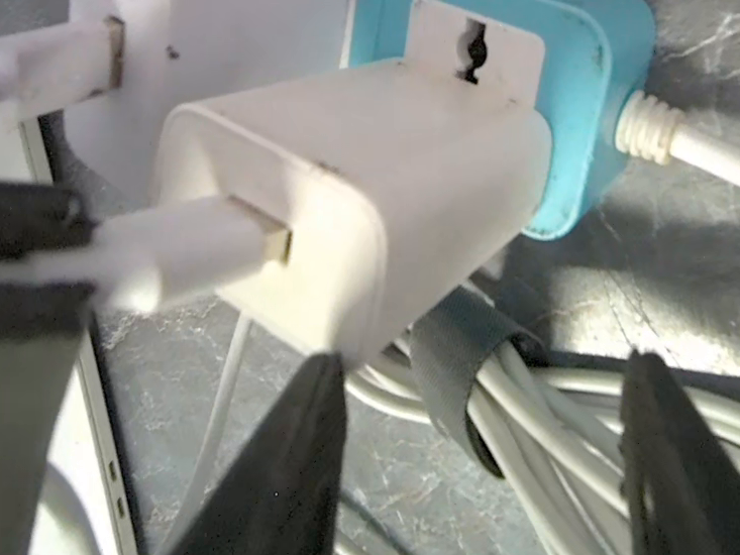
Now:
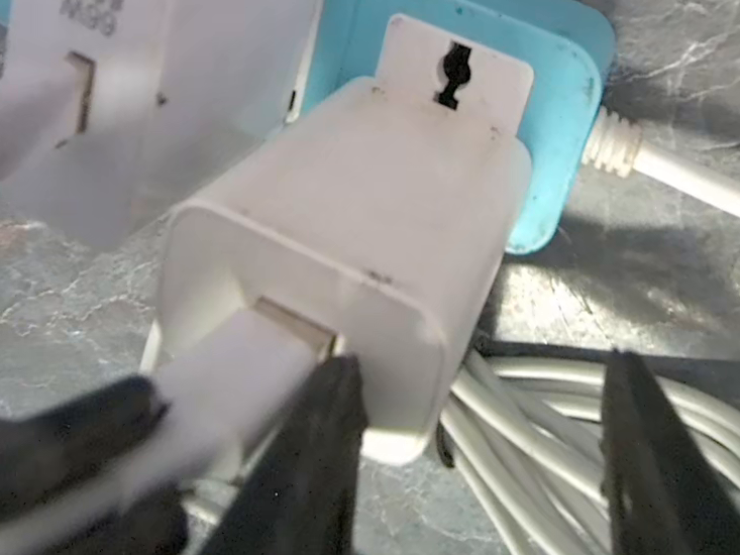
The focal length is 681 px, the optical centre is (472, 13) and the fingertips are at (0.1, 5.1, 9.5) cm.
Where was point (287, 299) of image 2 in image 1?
[252, 196]
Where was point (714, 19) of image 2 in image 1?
out of view
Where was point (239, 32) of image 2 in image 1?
[258, 2]
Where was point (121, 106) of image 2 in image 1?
[142, 59]
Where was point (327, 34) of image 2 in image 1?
[362, 21]
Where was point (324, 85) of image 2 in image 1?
[359, 65]
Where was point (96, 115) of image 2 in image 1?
[126, 71]
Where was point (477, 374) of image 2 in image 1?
[508, 369]
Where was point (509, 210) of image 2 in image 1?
[513, 170]
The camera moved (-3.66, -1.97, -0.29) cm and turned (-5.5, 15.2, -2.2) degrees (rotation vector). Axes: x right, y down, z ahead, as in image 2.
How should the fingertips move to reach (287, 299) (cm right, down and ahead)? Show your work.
In image 1: (252, 196)
Lens distortion: small
Corrected for the turn = (252, 196) rotated by (5.5, -15.2, 2.2) degrees = (29, 134)
Shift in x = 29 - 287 = -258 px
Pixels from centre = 29 - 472 = -443 px
Depth = (focal length · move right - pixels from centre · move ahead) / shift = (681 · (-3.66) - (-443) · (-0.29)) / (-258) = (-2492.46 - 128.47) / (-258) = -2620.93 / (-258) = 10.2 cm
Right of the camera ≈ -2.8 cm
Down from the camera ≈ 4.0 cm
From the fingertips = (right, down, depth) - fingertips = (-2.8, 4.0, 10.2) - (0.1, 5.1, 9.5) = (-2.9, -1.1, 0.7) cm
Between the fingers? maybe
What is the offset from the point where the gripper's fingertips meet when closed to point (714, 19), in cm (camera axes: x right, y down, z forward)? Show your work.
In image 1: out of view, so can't triangulate
Depth by eye ≈ 15.6 cm
Right of the camera = (x - centre x) · depth / focal length = (714 - 472) · 15.6 / 681 = 5.5 cm
Down from the camera = (y - centre y) · depth / focal length = (19 - 13) · 15.6 / 681 = 0.1 cm
From the fingertips = (right, down, depth) - fingertips = (5.5, 0.1, 15.6) - (0.1, 5.1, 9.5) = (5.4, -5.0, 6.1) cm
Between the fingers? no
